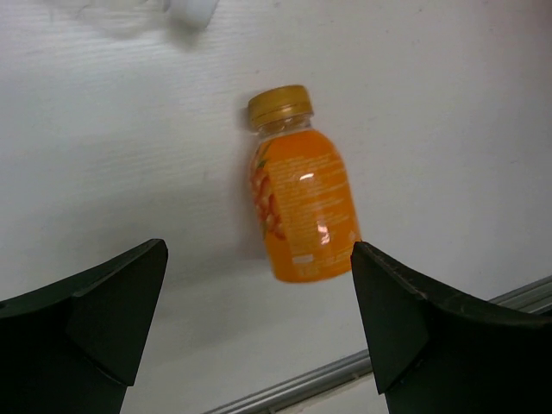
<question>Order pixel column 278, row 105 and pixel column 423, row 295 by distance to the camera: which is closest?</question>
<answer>pixel column 423, row 295</answer>
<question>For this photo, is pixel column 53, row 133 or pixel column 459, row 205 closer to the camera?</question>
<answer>pixel column 53, row 133</answer>
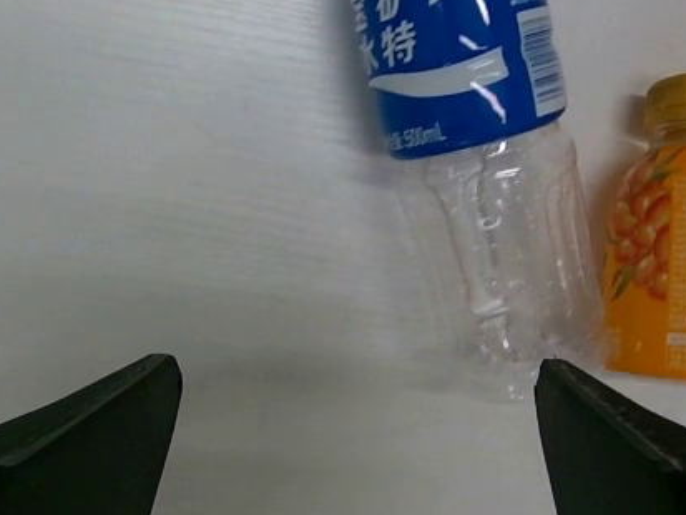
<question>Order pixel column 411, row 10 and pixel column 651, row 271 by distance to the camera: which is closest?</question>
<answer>pixel column 411, row 10</answer>
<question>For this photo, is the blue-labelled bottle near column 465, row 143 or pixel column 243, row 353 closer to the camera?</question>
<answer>the blue-labelled bottle near column 465, row 143</answer>
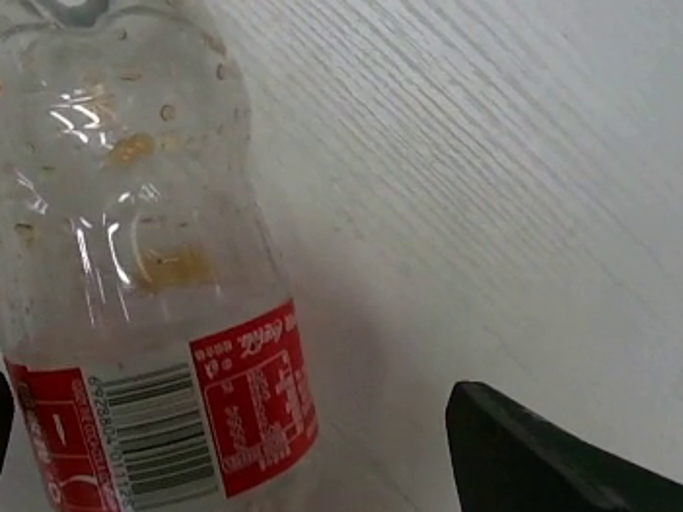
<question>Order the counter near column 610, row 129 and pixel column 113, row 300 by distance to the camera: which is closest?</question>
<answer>pixel column 113, row 300</answer>
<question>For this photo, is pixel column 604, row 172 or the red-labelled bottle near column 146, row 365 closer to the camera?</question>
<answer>the red-labelled bottle near column 146, row 365</answer>
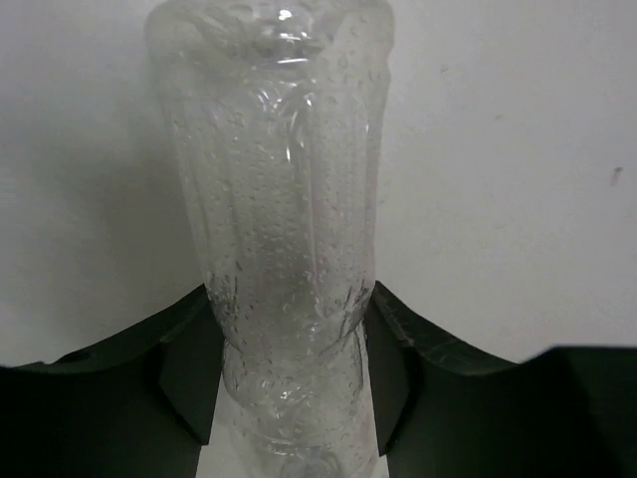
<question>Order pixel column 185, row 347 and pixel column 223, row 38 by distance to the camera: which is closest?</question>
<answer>pixel column 185, row 347</answer>
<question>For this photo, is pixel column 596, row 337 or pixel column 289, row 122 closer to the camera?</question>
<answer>pixel column 289, row 122</answer>
